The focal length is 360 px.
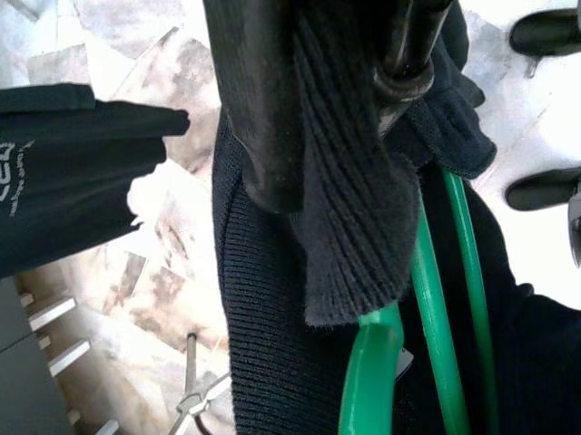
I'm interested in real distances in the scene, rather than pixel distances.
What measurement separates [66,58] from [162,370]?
3.393ft

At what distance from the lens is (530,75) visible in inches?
24.95

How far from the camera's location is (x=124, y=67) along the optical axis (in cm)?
95.0

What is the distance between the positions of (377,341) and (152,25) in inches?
40.39

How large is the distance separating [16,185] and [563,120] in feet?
3.08

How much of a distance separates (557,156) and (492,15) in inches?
10.99

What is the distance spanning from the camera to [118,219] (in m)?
0.86

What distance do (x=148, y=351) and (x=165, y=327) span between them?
0.15 meters

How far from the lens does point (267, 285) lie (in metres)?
0.09

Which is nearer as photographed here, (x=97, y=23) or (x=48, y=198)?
(x=48, y=198)

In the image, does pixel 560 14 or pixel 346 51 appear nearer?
pixel 346 51

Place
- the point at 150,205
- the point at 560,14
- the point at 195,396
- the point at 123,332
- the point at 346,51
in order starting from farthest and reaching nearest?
1. the point at 123,332
2. the point at 150,205
3. the point at 195,396
4. the point at 560,14
5. the point at 346,51

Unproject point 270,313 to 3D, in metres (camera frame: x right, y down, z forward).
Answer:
(-0.004, 0.022, 0.088)

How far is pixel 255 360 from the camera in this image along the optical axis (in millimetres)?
83

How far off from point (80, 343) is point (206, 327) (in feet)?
1.89

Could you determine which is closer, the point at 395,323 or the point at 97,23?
the point at 395,323

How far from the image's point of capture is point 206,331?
3.689 ft

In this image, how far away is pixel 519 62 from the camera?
2.081ft

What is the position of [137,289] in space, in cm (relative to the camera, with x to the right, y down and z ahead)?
(-49.5, 21.8, 117.6)

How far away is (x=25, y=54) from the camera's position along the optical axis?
41.71 inches

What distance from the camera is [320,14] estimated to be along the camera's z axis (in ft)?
0.22

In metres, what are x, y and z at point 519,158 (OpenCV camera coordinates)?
(0.438, -0.123, 0.676)

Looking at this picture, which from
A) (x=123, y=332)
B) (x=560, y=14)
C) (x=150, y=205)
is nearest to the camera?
(x=560, y=14)
